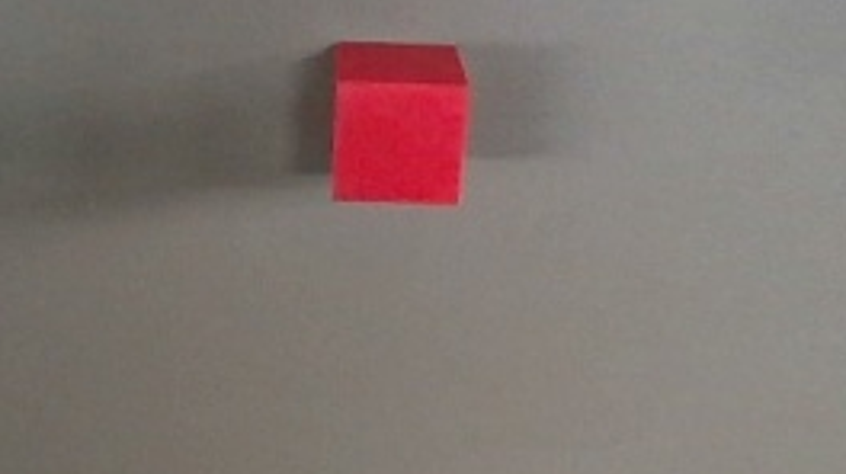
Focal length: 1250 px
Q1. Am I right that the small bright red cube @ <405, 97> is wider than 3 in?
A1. no

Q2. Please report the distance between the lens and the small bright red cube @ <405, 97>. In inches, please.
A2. 13.0 in from the camera.

